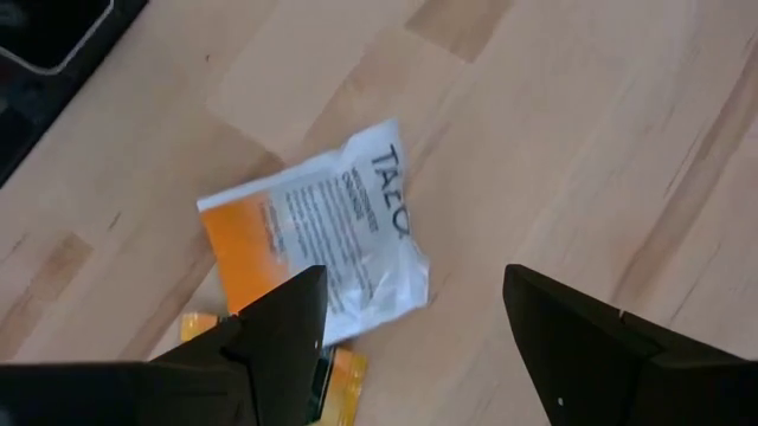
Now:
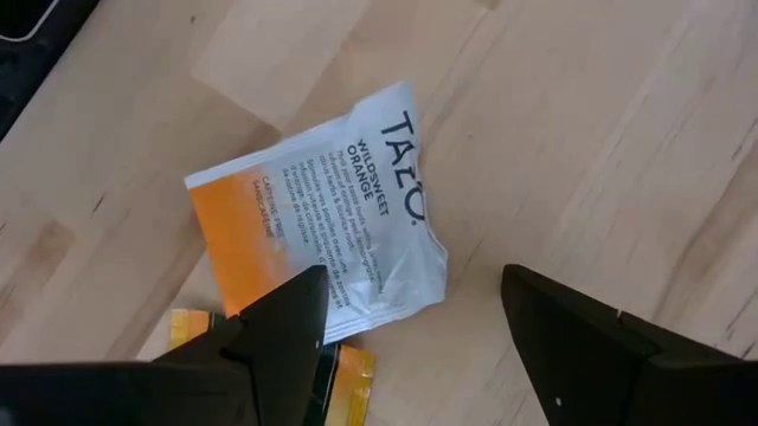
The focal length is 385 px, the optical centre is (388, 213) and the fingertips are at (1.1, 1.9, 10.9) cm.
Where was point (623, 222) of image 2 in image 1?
[578, 243]
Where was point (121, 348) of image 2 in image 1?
[136, 349]
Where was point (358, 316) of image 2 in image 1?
[351, 321]
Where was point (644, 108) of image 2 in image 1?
[595, 149]
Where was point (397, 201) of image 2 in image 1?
[385, 219]
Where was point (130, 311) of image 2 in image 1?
[144, 316]
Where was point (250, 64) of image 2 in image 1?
[258, 101]
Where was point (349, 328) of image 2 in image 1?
[344, 331]
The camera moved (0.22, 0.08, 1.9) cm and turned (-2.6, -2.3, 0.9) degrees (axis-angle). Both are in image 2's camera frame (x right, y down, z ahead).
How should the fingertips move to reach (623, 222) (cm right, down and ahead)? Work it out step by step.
Same point in image 1: (578, 243)
Lens distortion: small
Corrected for the turn = (578, 243) rotated by (2.6, 2.3, -0.9) degrees = (597, 223)
Disparity in x = 597 - 623 = -26 px
Pixels from centre = 597 - 388 = 209 px
Depth = (focal length · move right - pixels from centre · move ahead) / disparity = (385 · 0.22 - 209 · 1.9) / (-26) = (84.7 - 397.1) / (-26) = -312.4 / (-26) = 12.0 cm
Right of the camera = (x - centre x) · depth / focal length = (623 - 388) · 12.0 / 385 = 7.3 cm
Down from the camera = (y - centre y) · depth / focal length = (222 - 213) · 12.0 / 385 = 0.3 cm
Offset = (right, down, depth) - fingertips = (7.3, 0.3, 12.0) - (1.1, 1.9, 10.9) = (6.2, -1.6, 1.1) cm
If I closed now, would that point be between the fingertips? no
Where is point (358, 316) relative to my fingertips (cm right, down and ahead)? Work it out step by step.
Same point in image 1: (351, 321)
Lens distortion: small
Corrected for the turn = (351, 321) rotated by (2.6, 2.3, -0.9) degrees = (368, 303)
Disparity in y = 303 - 316 = -13 px
Pixels from centre = 303 - 213 = 90 px
Depth = (focal length · move down - pixels from centre · move ahead) / disparity = (385 · 0.08 - 90 · 1.9) / (-13) = (30.8 - 171) / (-13) = -140.2 / (-13) = 10.8 cm
Right of the camera = (x - centre x) · depth / focal length = (358 - 388) · 10.8 / 385 = -0.8 cm
Down from the camera = (y - centre y) · depth / focal length = (316 - 213) · 10.8 / 385 = 2.9 cm
Offset = (right, down, depth) - fingertips = (-0.8, 2.9, 10.8) - (1.1, 1.9, 10.9) = (-1.9, 1.0, -0.1) cm
If I closed now, would that point be between the fingertips? yes
